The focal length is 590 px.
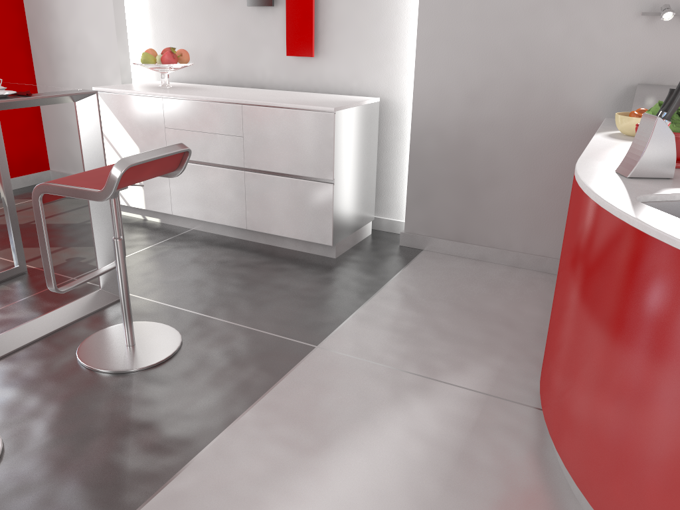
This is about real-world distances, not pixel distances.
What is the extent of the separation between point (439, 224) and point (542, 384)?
169 cm

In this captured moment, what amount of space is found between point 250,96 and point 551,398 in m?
2.52

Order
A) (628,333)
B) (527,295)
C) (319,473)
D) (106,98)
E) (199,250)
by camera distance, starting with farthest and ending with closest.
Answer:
(106,98) → (199,250) → (527,295) → (319,473) → (628,333)

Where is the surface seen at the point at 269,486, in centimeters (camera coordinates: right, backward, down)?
(-21, -175, 69)

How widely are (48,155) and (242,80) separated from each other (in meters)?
2.03

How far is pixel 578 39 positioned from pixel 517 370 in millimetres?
1704

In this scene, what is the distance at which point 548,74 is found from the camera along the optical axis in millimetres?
3047

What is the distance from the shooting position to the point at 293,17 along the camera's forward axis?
376 cm

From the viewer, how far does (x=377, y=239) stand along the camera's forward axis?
151 inches

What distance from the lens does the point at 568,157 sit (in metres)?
3.13

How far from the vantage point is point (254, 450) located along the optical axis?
6.22 feet

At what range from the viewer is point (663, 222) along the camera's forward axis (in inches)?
52.4

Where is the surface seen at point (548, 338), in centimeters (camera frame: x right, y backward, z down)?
(71, -200, 28)

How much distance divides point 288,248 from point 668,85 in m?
2.19

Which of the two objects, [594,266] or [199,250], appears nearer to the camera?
[594,266]

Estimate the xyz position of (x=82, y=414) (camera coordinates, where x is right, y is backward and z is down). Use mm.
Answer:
(-898, -2056, 555)

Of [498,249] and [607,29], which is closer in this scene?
[607,29]

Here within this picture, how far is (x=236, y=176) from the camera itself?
3.58 m

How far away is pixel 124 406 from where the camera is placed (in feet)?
6.90

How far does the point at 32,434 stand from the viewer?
1947 millimetres

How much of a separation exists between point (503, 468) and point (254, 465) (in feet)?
2.56

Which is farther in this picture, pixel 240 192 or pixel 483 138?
pixel 240 192

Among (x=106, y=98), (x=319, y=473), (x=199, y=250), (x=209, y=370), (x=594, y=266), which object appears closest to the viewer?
(x=594, y=266)
